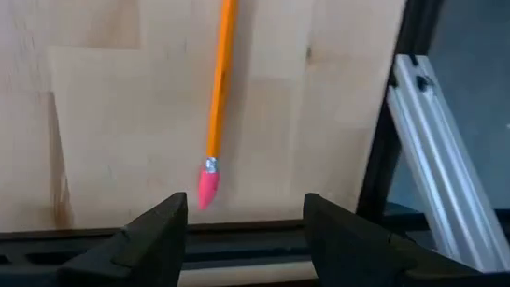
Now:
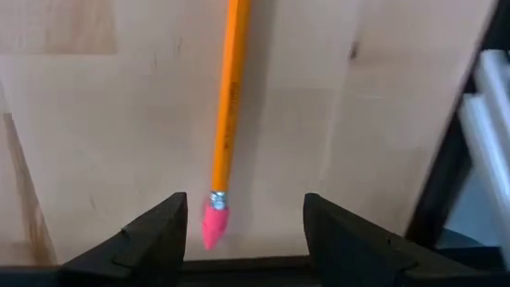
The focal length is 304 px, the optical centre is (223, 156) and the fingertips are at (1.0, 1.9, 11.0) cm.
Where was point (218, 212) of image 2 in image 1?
[211, 175]
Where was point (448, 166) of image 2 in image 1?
[383, 144]
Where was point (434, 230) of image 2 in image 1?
[379, 203]
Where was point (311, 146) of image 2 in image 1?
[281, 127]
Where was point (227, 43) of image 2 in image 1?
[220, 41]
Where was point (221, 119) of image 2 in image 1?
[215, 98]
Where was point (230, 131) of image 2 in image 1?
[221, 109]
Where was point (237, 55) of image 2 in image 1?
[227, 50]
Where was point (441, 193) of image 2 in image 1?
[380, 168]
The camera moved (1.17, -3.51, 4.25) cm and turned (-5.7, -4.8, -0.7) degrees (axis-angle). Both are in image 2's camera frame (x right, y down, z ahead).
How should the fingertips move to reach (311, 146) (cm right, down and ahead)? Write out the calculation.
Same point in image 1: (281, 127)
Lens distortion: small
With the camera's turn undone = (281, 127) rotated by (5.7, 4.8, 0.7) degrees = (310, 96)
Shift in y = 96 - 146 = -50 px
Pixels from centre = 96 - 156 = -60 px
Depth = (focal length × move down - pixels from centre × move ahead) / shift = (304 × (-3.51) - (-60) × 4.25) / (-50) = (-1067.04 - (-255)) / (-50) = -812.04 / (-50) = 16.2 cm
Right of the camera = (x - centre x) × depth / focal length = (311 - 223) × 16.2 / 304 = 4.7 cm
Down from the camera = (y - centre y) × depth / focal length = (146 - 156) × 16.2 / 304 = -0.5 cm
Offset = (right, down, depth) - fingertips = (4.7, -0.5, 16.2) - (1.0, 1.9, 11.0) = (3.7, -2.4, 5.2) cm
Between the fingers? no
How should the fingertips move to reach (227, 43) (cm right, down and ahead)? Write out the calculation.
Same point in image 1: (220, 41)
Lens distortion: small
With the camera's turn undone = (220, 41) rotated by (5.7, 4.8, 0.7) degrees = (248, 5)
Shift in y = 5 - 43 = -38 px
Pixels from centre = 5 - 156 = -151 px
Depth = (focal length × move down - pixels from centre × move ahead) / shift = (304 × (-3.51) - (-151) × 4.25) / (-38) = (-1067.04 - (-641.75)) / (-38) = -425.29 / (-38) = 11.2 cm
Right of the camera = (x - centre x) × depth / focal length = (227 - 223) × 11.2 / 304 = 0.1 cm
Down from the camera = (y - centre y) × depth / focal length = (43 - 156) × 11.2 / 304 = -4.2 cm
Offset = (right, down, depth) - fingertips = (0.1, -4.2, 11.2) - (1.0, 1.9, 11.0) = (-0.9, -6.1, 0.2) cm
Between the fingers? no
